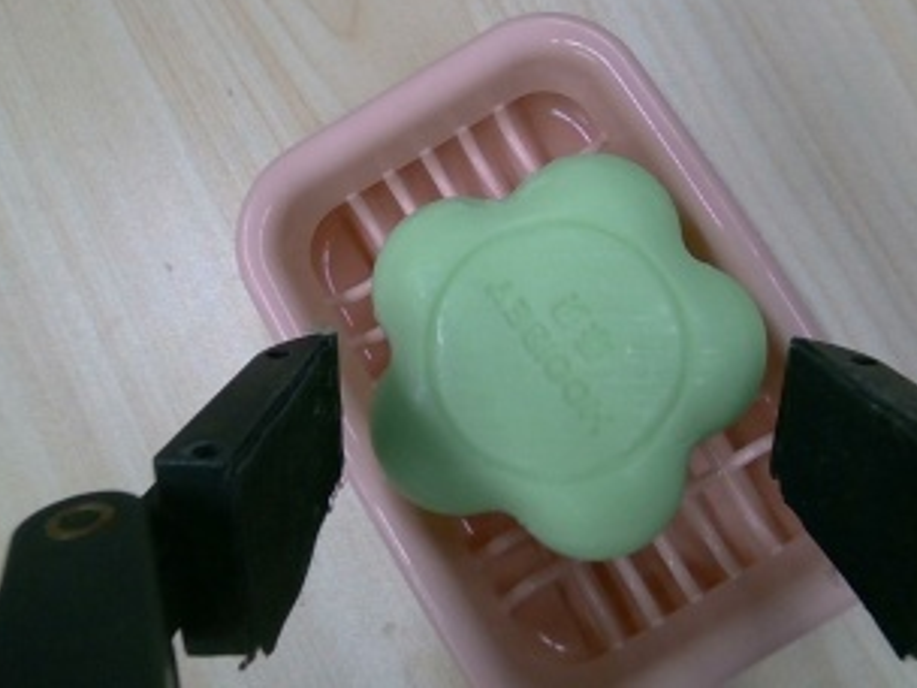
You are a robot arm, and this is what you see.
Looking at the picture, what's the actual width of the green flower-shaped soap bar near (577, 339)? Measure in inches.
2.2
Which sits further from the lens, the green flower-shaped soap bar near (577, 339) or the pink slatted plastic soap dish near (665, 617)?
pink slatted plastic soap dish
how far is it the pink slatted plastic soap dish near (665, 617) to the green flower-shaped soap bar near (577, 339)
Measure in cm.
6.4
